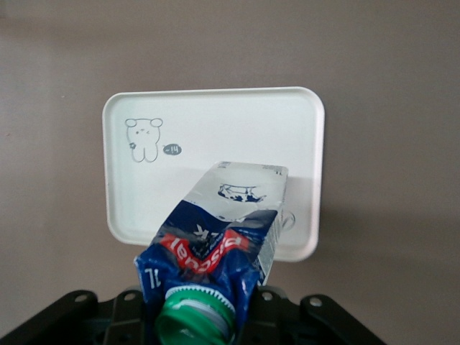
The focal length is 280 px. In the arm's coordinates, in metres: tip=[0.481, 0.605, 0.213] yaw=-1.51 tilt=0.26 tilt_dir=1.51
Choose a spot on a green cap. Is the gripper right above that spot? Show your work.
Green cap: pixel (196, 319)
Where the gripper would land: (264, 204)
Error right in the picture ≈ 0.013 m (measured in the arm's xy plane; from this camera angle, the point appears left of the landing spot)
Error up in the picture ≈ 0.010 m (measured in the arm's xy plane; from this camera angle, the point appears below the landing spot)
Picture right, in the arm's axes = (cos(yaw), sin(yaw)) = (cos(-1.51), sin(-1.51)) = (0.061, -0.998)
Picture up, in the arm's axes = (-sin(yaw), cos(yaw)) = (0.998, 0.061)
Move = error right × picture right + error up × picture up = 0.013 × (0.061, -0.998) + 0.010 × (0.998, 0.061) = (0.011, -0.012) m
Target = tip + move = (0.481, 0.605) + (0.011, -0.012) = (0.492, 0.593) m
Length of the move = √(0.011² + (-0.012)²) = 0.016 m
Lined up (within 0.02 m)? 0.016 < 0.02, so yes
